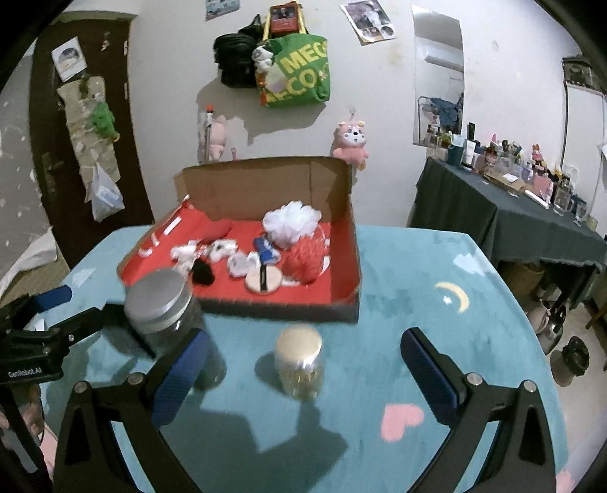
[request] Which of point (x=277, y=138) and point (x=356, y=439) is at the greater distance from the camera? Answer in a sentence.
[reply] Point (x=277, y=138) is deeper.
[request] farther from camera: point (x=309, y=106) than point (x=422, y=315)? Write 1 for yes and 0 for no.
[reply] 1
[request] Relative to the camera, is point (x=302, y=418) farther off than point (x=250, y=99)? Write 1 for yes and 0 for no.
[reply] 0
